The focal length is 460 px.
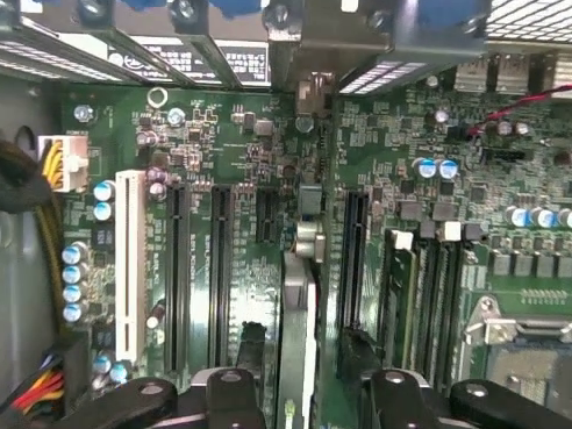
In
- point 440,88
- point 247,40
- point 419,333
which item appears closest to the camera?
point 247,40

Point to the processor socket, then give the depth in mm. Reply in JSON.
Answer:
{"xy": [541, 345], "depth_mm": 224}

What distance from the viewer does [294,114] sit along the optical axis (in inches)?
8.13

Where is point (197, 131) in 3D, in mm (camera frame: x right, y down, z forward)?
(-40, -37, 206)

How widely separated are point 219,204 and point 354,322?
0.085 m

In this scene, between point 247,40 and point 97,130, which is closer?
point 247,40

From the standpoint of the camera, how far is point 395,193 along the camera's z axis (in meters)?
0.213

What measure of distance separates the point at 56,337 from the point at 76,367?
23 millimetres

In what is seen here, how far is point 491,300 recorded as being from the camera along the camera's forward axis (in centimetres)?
22.2

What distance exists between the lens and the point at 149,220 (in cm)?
21.1

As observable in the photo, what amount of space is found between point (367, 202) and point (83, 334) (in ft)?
0.479

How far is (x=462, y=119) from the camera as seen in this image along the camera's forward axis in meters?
0.208

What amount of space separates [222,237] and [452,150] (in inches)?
4.48

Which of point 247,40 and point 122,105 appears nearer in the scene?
point 247,40

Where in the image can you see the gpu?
(300, 322)

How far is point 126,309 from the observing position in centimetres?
20.6

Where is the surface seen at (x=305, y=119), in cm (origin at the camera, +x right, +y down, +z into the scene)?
(0.9, -4.3, 20.5)

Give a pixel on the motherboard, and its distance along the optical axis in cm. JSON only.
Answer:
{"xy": [248, 147], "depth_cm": 20.8}

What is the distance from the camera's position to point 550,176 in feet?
0.699

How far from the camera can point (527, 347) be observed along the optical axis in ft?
0.736
